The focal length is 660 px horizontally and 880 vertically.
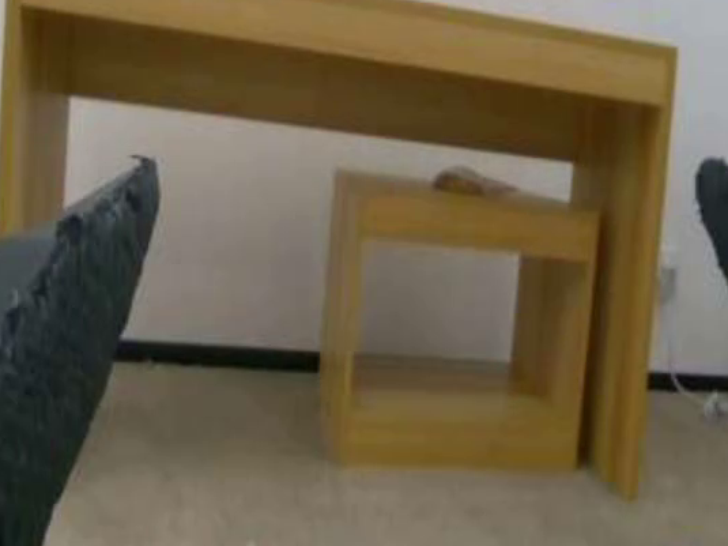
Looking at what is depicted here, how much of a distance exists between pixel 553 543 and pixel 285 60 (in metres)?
0.980

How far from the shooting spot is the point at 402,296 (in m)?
1.989

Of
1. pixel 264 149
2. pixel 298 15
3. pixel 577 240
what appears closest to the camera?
pixel 298 15

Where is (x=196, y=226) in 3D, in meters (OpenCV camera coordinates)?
(-0.468, -0.100, 1.859)

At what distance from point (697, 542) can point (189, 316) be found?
1.318 m

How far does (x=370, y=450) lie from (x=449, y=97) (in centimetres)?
67.0

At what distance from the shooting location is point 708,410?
2025 mm

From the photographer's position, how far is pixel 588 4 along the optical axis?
6.466 feet

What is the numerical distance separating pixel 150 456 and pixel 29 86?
60.9cm

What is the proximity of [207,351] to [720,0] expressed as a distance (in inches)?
71.31

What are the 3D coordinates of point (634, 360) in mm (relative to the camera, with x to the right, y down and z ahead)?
(603, 144, 1465)

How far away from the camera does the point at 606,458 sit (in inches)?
61.01

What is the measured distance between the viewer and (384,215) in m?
1.430

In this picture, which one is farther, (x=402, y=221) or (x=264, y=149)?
(x=264, y=149)

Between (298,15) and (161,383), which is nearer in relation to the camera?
(298,15)

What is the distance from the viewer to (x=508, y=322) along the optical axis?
2055 millimetres

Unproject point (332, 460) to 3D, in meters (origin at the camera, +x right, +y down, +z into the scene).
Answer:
(-0.067, 0.308, 1.494)

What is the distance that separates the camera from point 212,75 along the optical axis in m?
1.531

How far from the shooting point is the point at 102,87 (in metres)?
1.497

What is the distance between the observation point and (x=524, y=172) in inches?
81.20

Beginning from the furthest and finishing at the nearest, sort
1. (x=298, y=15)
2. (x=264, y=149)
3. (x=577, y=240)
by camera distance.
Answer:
(x=264, y=149), (x=577, y=240), (x=298, y=15)

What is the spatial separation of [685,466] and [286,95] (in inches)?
48.18

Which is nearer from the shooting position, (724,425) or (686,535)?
(686,535)
